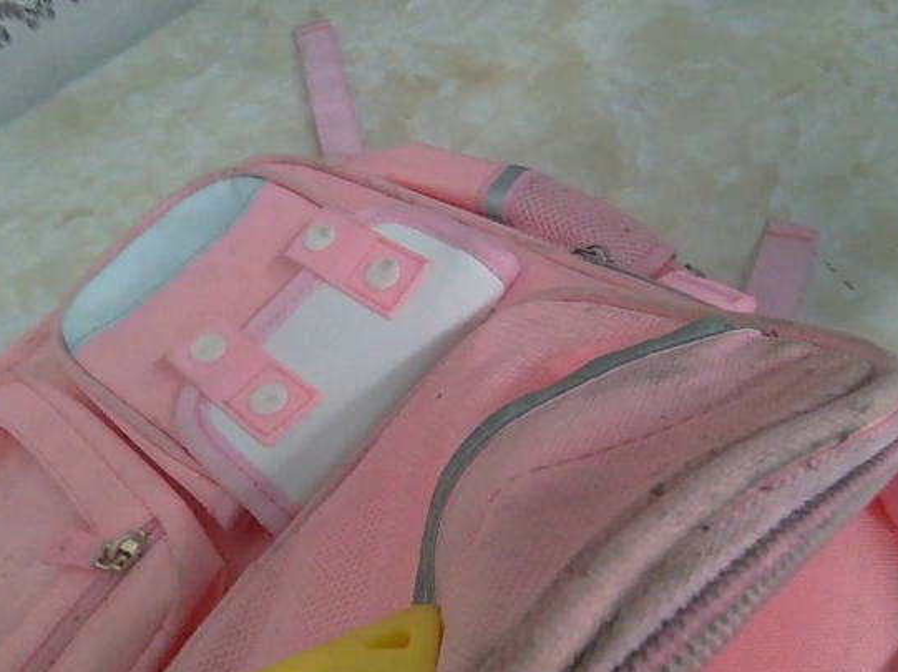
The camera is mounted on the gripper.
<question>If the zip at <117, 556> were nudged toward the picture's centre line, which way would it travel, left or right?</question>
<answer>Right</answer>
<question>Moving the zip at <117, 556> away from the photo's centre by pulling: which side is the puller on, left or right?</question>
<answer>Left</answer>
